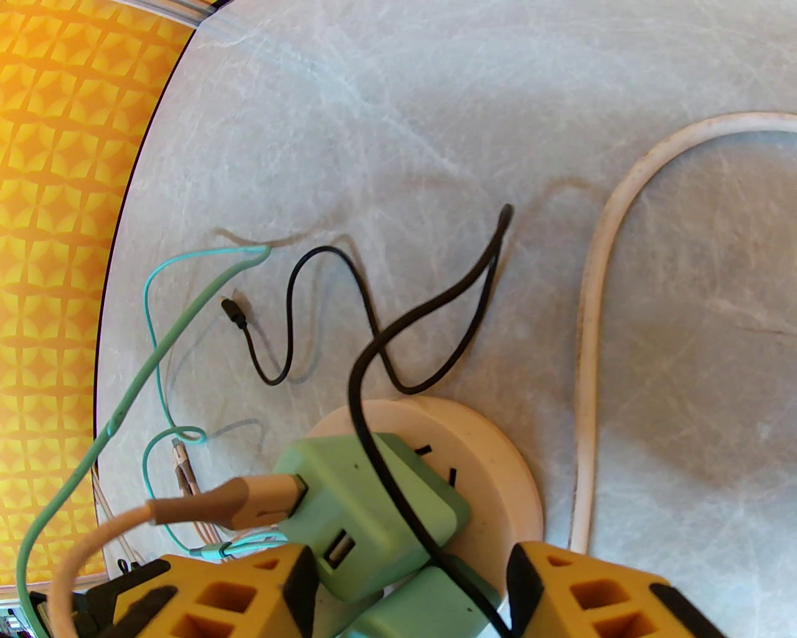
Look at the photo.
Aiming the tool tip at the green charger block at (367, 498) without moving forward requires 1 cm to the left and 0 cm up.
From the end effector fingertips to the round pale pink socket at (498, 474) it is 4 cm.
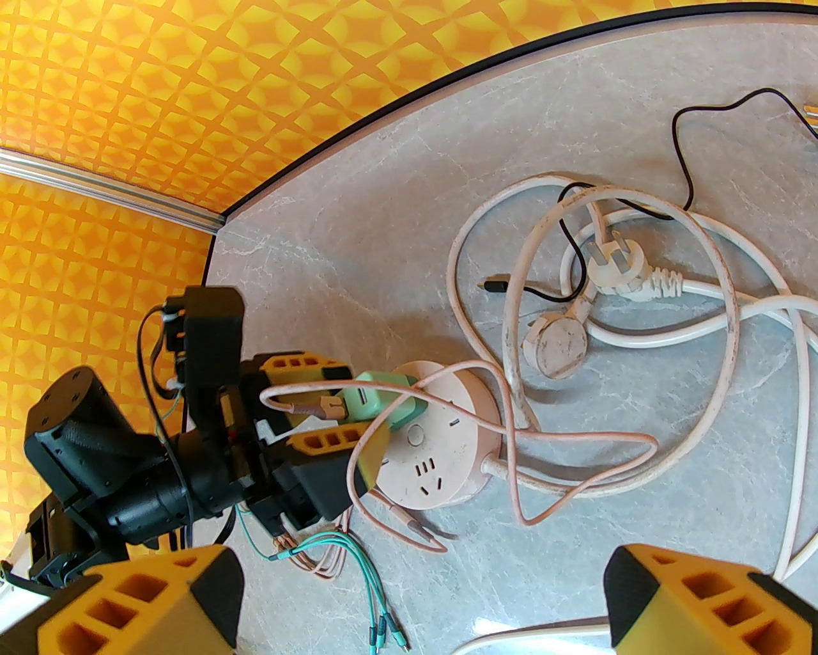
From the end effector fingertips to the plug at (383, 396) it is 18 cm.
